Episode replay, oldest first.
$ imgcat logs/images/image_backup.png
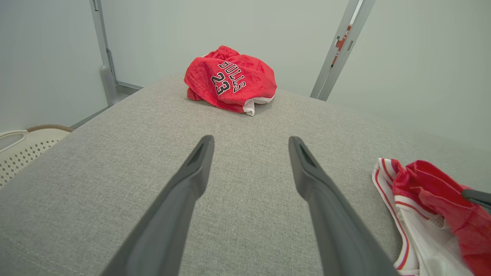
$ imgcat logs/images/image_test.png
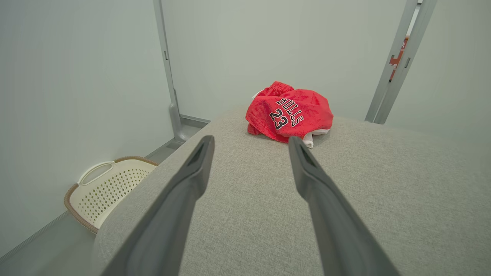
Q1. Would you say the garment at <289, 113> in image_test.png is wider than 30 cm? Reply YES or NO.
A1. NO

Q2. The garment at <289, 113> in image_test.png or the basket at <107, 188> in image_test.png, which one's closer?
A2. Closer: the garment

